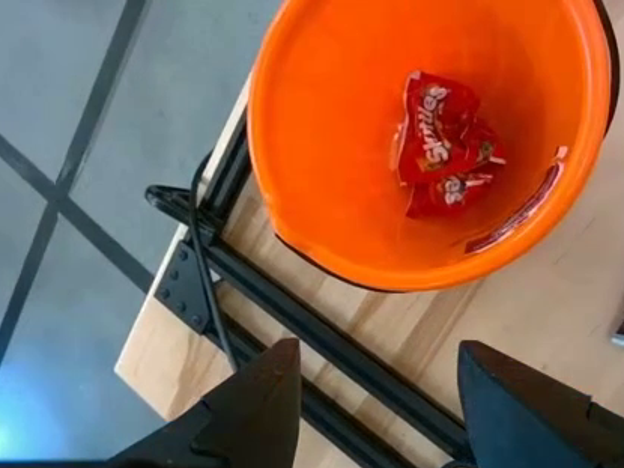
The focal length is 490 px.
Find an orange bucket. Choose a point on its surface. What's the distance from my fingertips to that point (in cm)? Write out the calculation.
Where the fingertips would meet: pixel (381, 361), depth ~ 11.0 cm
Orange bucket: pixel (528, 50), depth ~ 24.5 cm
Forward = object depth - fingertip depth = 24.5 - 11.0 = 13.5 cm
Right of the fingertips ~ 8.7 cm
Down from the fingertips ~ -13.3 cm
Total distance = sqrt(forward**2 + right**2 + down**2) = sqrt(13.5**2 + 8.7**2 + (-13.3)**2) = 20.9 cm
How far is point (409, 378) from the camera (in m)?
0.37
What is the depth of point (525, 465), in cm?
7.6
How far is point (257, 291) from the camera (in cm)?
39.6
